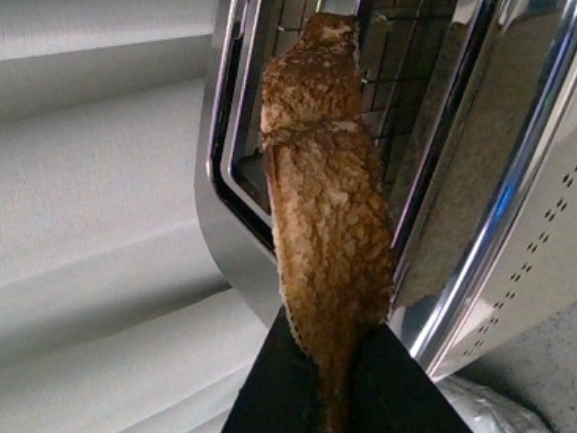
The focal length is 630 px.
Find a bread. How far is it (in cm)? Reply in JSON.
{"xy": [321, 161], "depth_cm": 8.6}
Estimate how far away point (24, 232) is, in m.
0.32
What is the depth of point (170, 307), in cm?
47.9
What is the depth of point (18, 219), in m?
0.31
